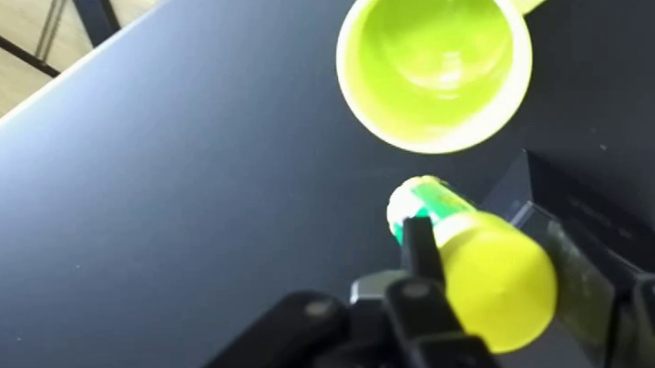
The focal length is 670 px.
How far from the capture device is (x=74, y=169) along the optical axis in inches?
18.93

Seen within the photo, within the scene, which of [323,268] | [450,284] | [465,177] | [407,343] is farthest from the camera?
[323,268]

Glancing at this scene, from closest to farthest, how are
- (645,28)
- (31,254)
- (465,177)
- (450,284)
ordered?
1. (450,284)
2. (645,28)
3. (465,177)
4. (31,254)

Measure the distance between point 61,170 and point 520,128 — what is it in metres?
0.315

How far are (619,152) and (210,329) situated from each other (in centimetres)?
31.7

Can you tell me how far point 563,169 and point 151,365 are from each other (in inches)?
13.82

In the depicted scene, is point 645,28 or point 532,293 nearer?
point 532,293

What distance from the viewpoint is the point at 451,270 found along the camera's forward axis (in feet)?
0.522

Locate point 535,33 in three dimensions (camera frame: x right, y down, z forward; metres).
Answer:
(0.118, -0.085, 0.370)

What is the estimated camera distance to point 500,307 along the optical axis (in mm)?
161

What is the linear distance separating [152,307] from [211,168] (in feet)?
0.437

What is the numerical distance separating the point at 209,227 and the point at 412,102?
0.612 feet

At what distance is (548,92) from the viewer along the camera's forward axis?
383 millimetres

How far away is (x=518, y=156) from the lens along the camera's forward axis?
0.402 meters

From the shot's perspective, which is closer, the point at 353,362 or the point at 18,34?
the point at 353,362

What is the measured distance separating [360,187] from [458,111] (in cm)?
11.2

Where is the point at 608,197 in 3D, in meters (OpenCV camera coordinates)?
(0.174, 0.008, 0.402)

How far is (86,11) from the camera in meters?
1.251

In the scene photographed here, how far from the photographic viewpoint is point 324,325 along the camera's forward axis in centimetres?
11.4

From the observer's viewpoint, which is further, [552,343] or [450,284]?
[552,343]

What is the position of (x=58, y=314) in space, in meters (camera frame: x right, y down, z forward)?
(-0.209, 0.103, 0.541)

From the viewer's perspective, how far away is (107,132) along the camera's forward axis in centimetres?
46.1

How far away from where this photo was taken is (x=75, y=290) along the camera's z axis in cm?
52.7
